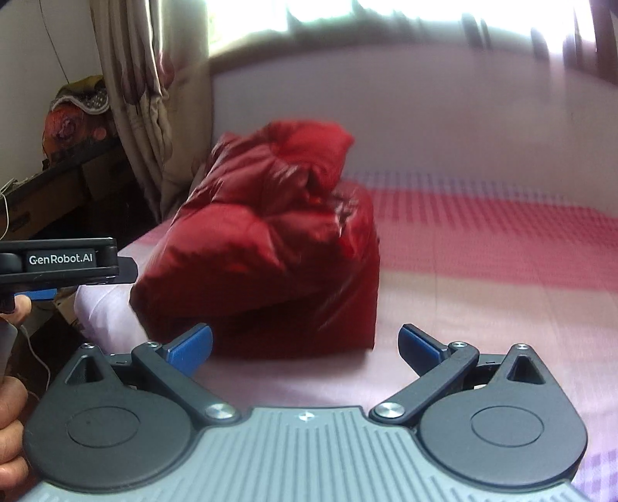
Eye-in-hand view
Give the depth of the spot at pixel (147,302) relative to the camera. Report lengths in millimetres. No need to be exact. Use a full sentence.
The spot at pixel (147,302) appears at a camera distance of 269 millimetres.
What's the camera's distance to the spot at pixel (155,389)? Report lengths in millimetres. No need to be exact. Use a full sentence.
The range from the camera to the spot at pixel (155,389) is 67 millimetres.
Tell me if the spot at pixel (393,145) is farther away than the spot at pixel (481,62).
Yes
